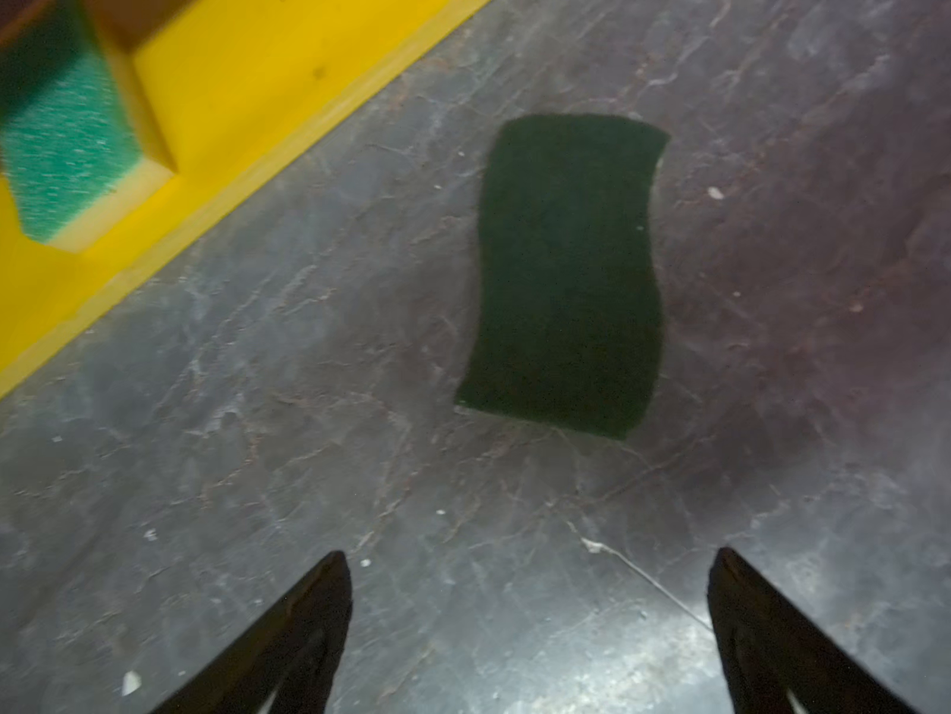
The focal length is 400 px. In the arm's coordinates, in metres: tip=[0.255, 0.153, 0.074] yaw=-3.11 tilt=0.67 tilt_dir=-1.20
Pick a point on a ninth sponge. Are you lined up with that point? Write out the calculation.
Ninth sponge: pixel (569, 272)
Where the gripper would land, going straight down: (560, 513)
Offset right in the image ≈ 0.005 m
Offset up in the image ≈ 0.090 m
Image right, in the arm's axes = (cos(yaw), sin(yaw)) = (cos(-3.11), sin(-3.11)) = (-1.000, -0.032)
Image up, in the arm's axes = (-sin(yaw), cos(yaw)) = (0.032, -1.000)
Move = offset right × image right + offset up × image up = 0.005 × (-1.000, -0.032) + 0.090 × (0.032, -1.000) = (-0.002, -0.090) m
Target = tip + move = (0.255, 0.153) + (-0.002, -0.090) = (0.253, 0.063) m
Distance to move = √((-0.002)² + (-0.090)²) = 0.090 m
Lined up (within 0.02 m)? 0.090 ≥ 0.02, so no
